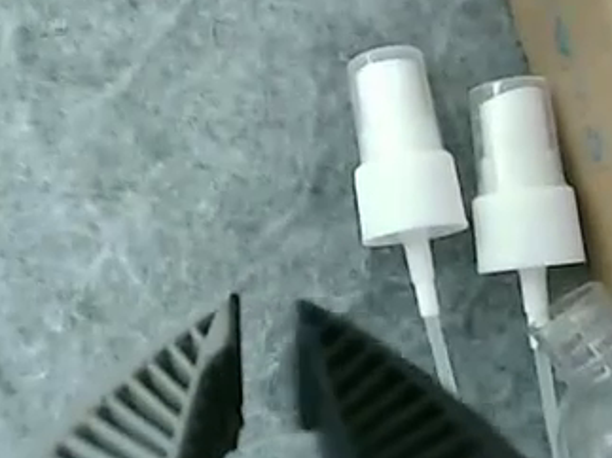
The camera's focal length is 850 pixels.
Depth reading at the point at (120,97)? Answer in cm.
20.7
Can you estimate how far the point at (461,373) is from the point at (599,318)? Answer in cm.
3.3
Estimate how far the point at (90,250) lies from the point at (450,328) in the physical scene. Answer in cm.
8.5
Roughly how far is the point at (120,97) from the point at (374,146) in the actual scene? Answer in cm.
6.4
